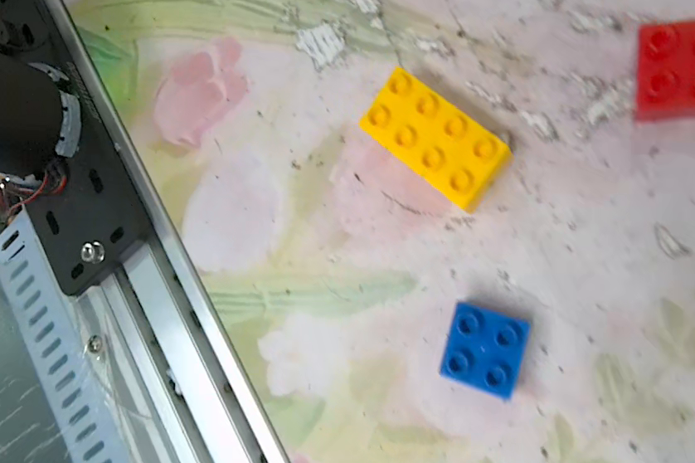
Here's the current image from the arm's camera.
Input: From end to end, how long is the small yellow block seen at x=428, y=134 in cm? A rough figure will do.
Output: 6 cm
